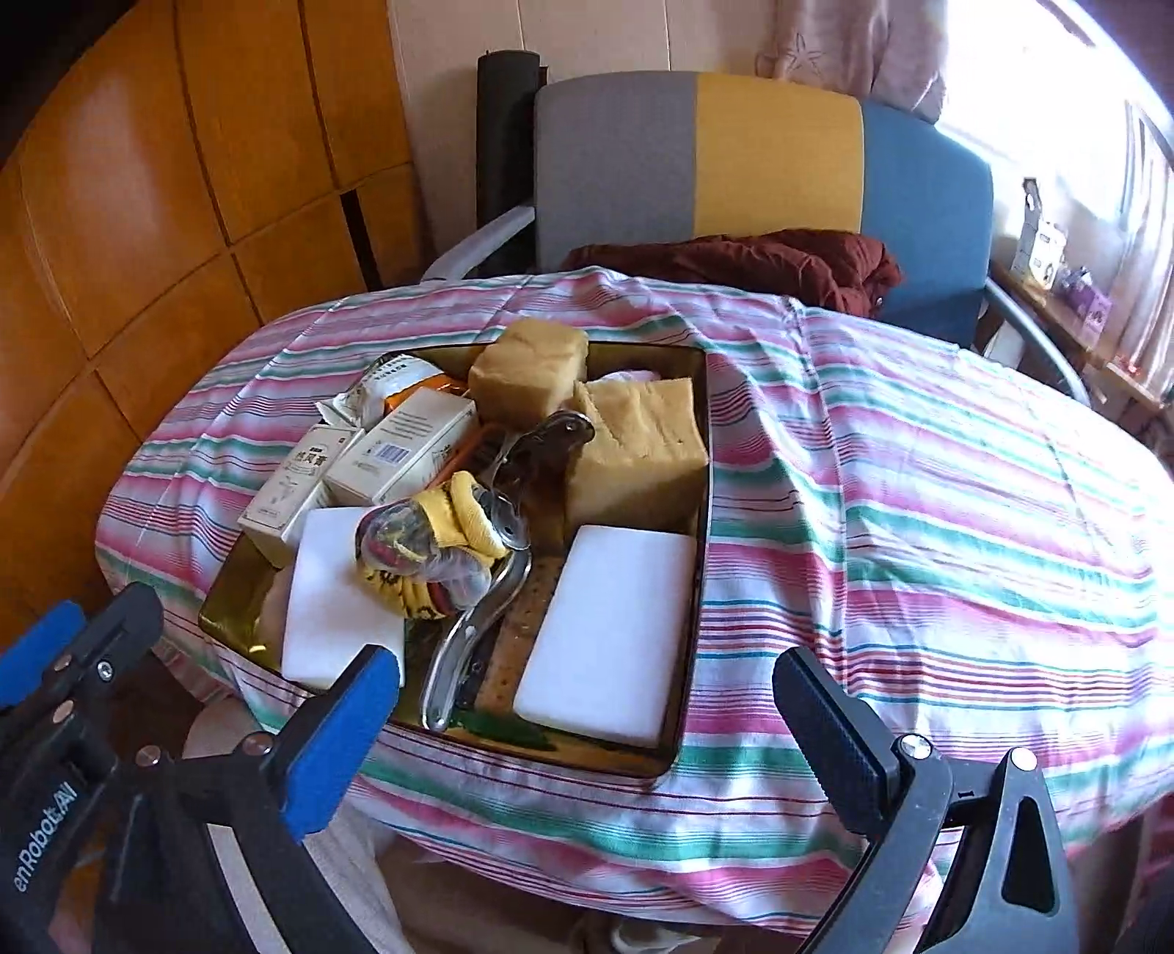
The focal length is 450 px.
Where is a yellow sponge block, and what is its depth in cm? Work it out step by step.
Pixel: (642, 472)
Opposite edges: (581, 452), (707, 456)
Size in the image = √((707 − 581)² + (456 − 452)²) = 126 px
Real size ≈ 6.3 cm
Distance from the camera = focal length × real size ÷ size in the image = 450 × 6.3 ÷ 126 = 22.5 cm
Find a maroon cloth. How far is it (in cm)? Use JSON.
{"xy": [845, 273], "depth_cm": 57.3}
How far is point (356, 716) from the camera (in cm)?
8.1
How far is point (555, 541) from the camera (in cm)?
24.3
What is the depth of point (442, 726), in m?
0.17
